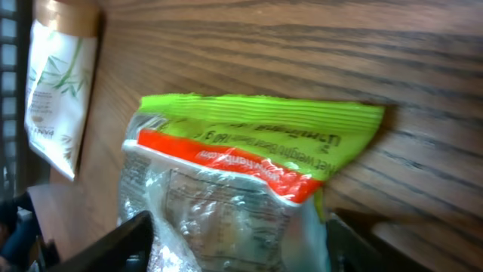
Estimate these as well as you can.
Gust hitting the gold cap near (69, 16) on its centre-facing side: would it move left or right in the photo?
(A) right (B) left
B
Moving the packet near (234, 156) and the gold cap near (69, 16) only sideways so that one eclipses the other as seen from the camera, which gets eclipsed, the gold cap near (69, 16) or the packet near (234, 156)?
(A) the packet (B) the gold cap
B
If the gripper traveled in a straight line from the camera to each object, which trip would be longer, the packet near (234, 156) or the gold cap near (69, 16)?
(A) the packet (B) the gold cap
B
If a sheet slid horizontally across the camera's lens and covered the packet near (234, 156) before the gold cap near (69, 16), which side did it come in from, right or left?
(A) left (B) right
B
